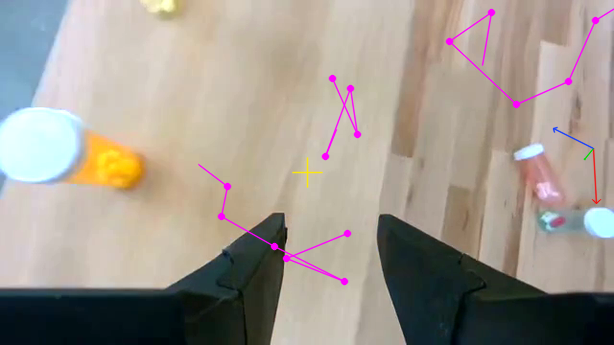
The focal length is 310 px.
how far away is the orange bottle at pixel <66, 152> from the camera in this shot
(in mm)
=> 105 millimeters
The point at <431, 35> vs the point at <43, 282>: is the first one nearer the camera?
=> no
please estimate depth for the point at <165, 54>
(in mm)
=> 169 millimeters
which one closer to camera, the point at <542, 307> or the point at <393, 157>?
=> the point at <542, 307>
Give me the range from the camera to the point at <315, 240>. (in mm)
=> 165 millimeters
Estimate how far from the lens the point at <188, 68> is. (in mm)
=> 170 millimeters
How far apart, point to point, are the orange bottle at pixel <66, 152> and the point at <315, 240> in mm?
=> 113 millimeters
